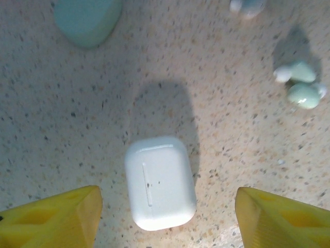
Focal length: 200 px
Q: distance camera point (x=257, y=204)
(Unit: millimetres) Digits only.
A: 72
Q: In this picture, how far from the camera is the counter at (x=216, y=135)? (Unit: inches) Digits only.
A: 6.0
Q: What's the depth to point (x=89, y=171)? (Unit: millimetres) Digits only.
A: 151
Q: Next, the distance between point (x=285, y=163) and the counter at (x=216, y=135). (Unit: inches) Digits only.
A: 2.1
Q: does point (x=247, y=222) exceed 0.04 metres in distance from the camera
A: Yes.
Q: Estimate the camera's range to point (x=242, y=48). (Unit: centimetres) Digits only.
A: 16.4
